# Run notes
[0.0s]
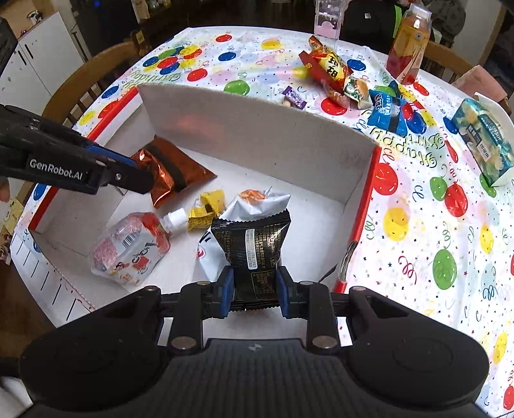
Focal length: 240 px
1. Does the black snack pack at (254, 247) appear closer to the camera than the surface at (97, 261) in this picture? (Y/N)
Y
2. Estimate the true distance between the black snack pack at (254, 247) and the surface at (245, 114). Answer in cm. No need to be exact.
roughly 15 centimetres
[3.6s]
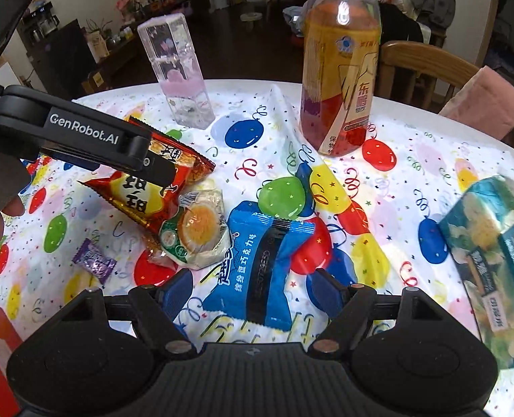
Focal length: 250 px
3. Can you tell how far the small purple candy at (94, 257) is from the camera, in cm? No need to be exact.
roughly 20 centimetres
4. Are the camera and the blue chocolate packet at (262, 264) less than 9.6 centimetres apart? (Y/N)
N
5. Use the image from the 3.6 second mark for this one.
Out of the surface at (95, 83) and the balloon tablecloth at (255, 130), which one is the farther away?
the surface at (95, 83)
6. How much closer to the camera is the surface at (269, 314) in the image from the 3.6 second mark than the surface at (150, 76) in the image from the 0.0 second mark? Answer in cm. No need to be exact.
26 centimetres
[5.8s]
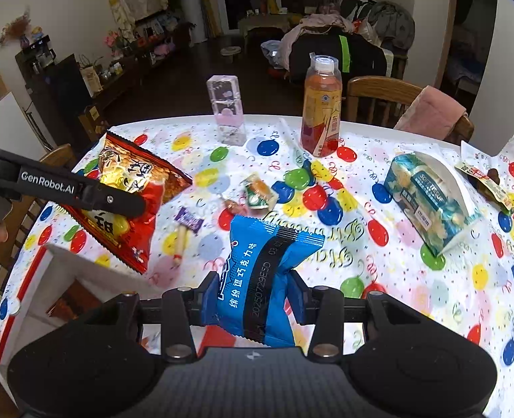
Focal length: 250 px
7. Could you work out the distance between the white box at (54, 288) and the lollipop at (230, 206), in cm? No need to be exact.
roughly 31 centimetres
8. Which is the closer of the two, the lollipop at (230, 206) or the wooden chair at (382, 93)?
the lollipop
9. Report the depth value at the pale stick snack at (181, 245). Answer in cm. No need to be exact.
roughly 37 centimetres
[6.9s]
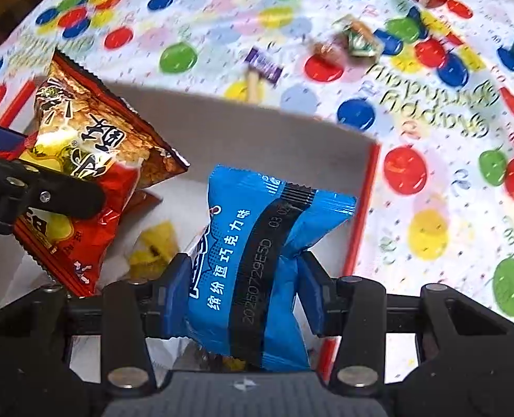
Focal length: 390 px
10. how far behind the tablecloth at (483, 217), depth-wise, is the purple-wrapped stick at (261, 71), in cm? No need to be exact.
roughly 8 centimetres
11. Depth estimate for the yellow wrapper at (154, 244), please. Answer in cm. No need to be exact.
roughly 27 centimetres
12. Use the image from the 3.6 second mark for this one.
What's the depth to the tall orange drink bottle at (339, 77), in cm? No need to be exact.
roughly 18 centimetres
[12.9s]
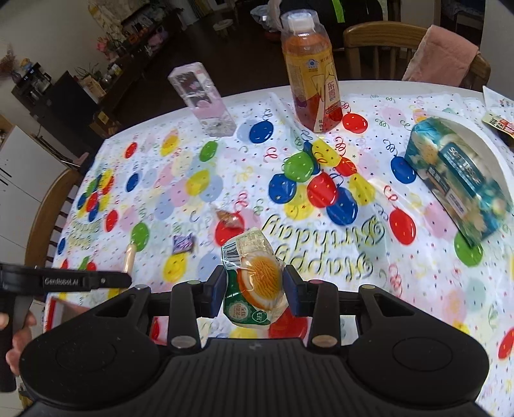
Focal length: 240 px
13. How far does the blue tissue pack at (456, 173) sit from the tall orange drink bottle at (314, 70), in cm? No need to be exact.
roughly 21 centimetres
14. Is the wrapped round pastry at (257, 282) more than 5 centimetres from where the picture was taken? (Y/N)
Y
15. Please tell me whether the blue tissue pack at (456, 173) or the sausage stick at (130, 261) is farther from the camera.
the sausage stick
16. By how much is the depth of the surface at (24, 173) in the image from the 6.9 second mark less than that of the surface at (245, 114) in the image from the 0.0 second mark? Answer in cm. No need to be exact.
10 centimetres
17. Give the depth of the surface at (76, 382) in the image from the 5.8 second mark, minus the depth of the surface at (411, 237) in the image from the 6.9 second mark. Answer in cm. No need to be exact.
-28 centimetres
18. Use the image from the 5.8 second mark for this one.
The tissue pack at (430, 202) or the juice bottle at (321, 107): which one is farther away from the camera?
the juice bottle
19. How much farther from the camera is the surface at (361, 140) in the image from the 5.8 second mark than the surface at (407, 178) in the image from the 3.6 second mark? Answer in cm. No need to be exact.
26 centimetres
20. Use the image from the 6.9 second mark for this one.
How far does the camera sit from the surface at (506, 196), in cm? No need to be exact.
roughly 32 centimetres
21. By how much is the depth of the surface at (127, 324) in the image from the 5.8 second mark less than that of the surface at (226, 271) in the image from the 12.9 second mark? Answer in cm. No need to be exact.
7 centimetres
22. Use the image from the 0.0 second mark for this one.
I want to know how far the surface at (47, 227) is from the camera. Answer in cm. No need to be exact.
roughly 18 centimetres
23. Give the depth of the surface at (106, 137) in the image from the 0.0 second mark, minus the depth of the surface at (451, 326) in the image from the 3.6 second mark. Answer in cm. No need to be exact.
17 centimetres
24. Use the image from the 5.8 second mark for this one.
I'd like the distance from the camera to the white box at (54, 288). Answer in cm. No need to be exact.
roughly 27 centimetres
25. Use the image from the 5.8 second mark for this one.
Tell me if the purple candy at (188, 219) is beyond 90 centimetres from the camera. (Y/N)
N
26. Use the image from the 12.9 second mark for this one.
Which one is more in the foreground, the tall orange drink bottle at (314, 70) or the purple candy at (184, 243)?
the tall orange drink bottle
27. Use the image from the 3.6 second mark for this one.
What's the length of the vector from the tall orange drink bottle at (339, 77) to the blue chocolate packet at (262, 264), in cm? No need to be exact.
roughly 16 centimetres
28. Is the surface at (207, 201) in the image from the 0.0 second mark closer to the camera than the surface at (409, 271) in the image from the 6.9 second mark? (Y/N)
Y
